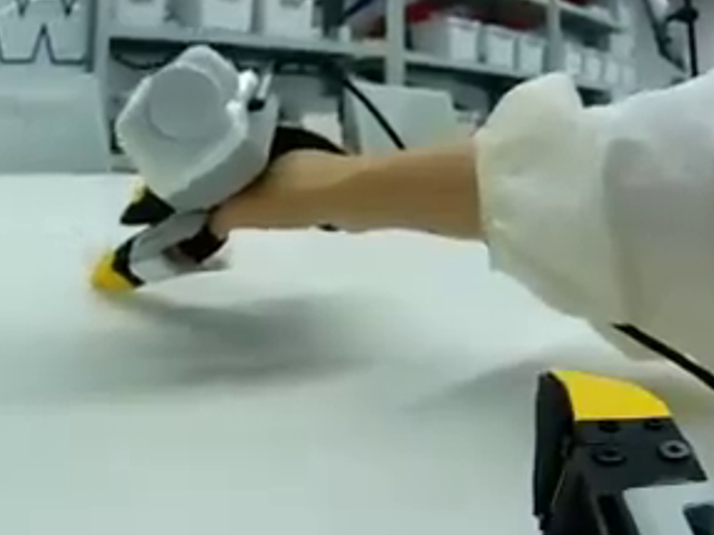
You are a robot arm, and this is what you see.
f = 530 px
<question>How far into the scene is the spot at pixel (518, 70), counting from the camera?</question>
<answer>around 346.6cm</answer>
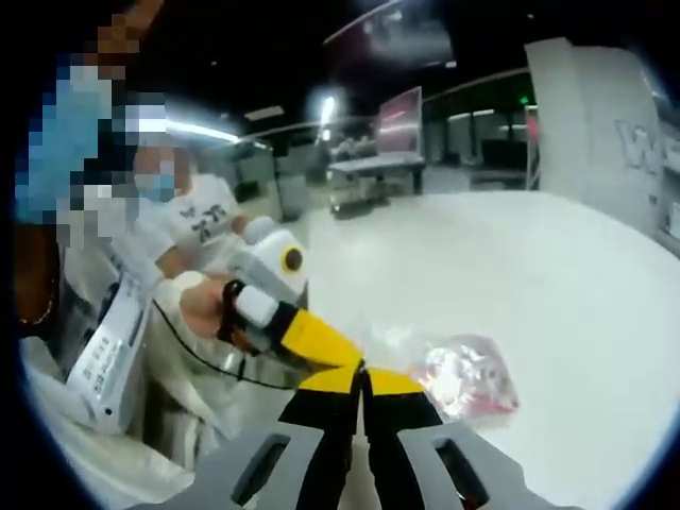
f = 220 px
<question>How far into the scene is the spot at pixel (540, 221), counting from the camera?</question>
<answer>around 44.5cm</answer>
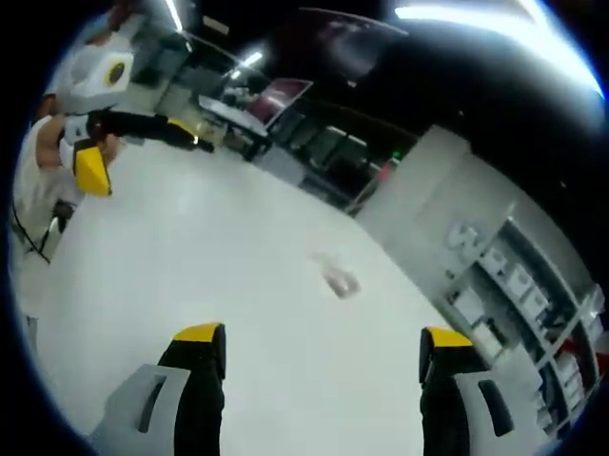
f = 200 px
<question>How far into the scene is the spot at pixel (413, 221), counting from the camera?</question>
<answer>around 243.1cm</answer>
